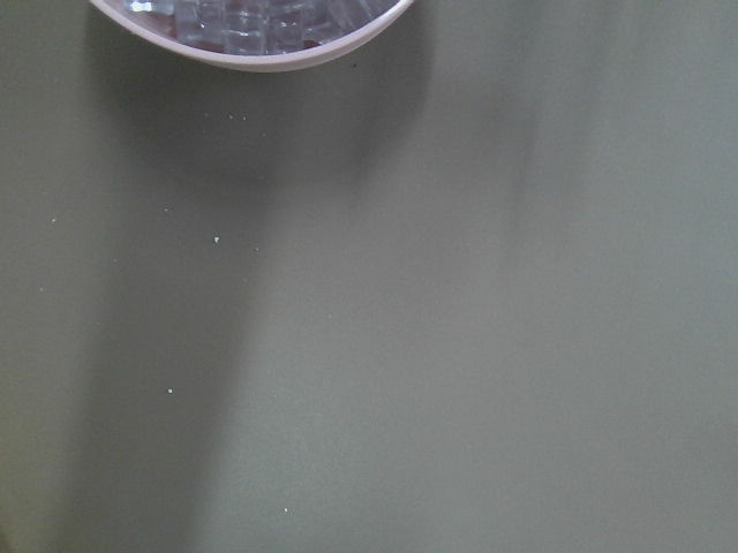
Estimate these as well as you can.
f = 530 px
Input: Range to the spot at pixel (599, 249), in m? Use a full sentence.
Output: Looking through the camera, the spot at pixel (599, 249) is about 0.328 m away.
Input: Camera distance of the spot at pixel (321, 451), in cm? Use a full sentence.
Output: The camera is separated from the spot at pixel (321, 451) by 33.4 cm.
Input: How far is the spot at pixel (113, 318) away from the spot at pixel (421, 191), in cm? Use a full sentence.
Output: The straight-line distance between the spot at pixel (113, 318) and the spot at pixel (421, 191) is 20.2 cm.
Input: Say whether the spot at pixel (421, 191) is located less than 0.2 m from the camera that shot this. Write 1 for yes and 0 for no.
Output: 0
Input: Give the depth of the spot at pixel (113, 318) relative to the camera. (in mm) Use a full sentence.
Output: The camera sees the spot at pixel (113, 318) at a depth of 324 mm.
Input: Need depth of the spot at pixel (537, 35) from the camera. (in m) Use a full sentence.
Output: The spot at pixel (537, 35) lies at roughly 0.316 m from the camera.
